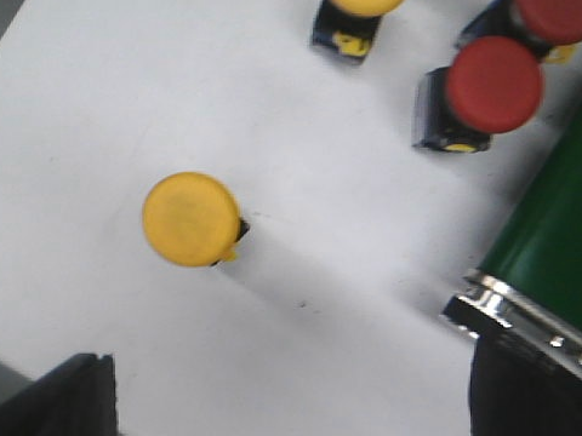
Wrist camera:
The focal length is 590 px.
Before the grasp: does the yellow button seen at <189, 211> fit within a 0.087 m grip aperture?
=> Yes.
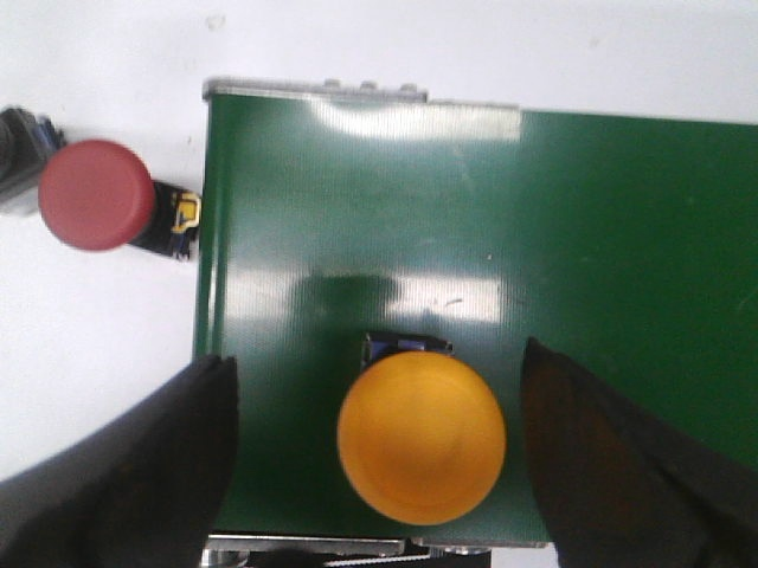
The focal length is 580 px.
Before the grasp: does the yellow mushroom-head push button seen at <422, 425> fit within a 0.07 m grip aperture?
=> Yes.
